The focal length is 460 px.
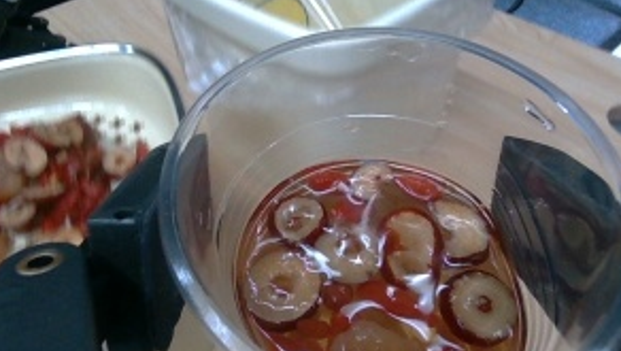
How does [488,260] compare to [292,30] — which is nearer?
[488,260]

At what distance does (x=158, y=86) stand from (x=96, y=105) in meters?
0.04

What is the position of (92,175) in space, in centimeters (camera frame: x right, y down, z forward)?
(-9.5, 0.0, 20.0)

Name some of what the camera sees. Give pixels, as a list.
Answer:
- clear glass [403,211]

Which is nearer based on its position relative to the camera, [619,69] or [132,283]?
[132,283]

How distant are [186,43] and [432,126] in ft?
0.60

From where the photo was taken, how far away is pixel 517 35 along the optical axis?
0.46 metres

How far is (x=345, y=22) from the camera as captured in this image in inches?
14.48

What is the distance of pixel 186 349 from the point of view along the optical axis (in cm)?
24.0

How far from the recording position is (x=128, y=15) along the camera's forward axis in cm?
50.4

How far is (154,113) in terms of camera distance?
22.3 centimetres

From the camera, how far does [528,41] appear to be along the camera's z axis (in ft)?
1.49

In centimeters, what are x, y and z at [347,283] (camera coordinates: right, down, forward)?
(0.7, 2.1, 9.1)

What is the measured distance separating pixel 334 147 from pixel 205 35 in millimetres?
148

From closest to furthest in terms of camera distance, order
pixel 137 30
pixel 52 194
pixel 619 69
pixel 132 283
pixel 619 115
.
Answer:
pixel 132 283
pixel 52 194
pixel 619 115
pixel 619 69
pixel 137 30

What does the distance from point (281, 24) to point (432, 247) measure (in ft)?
0.47

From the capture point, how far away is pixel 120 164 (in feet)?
0.67

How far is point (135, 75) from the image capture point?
0.22 meters
